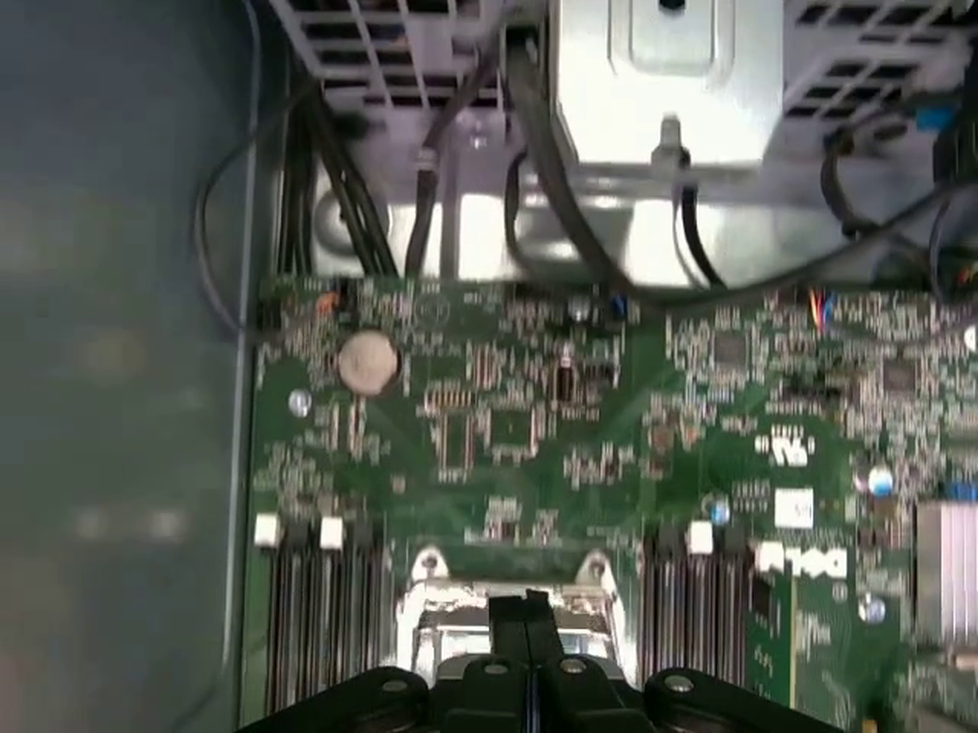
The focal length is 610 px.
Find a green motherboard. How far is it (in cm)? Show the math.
Pixel: (711, 477)
Edge pixels: (249, 499), (917, 508)
Size in the image = √((917 − 249)² + (508 − 499)²) = 668 px
Actual size ≈ 22.6 cm
Depth = focal length × actual size / size in the image = 610 × 22.6 / 668 = 20.6 cm
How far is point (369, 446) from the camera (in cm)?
20.6
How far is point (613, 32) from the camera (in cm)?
12.8
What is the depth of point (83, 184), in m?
0.122
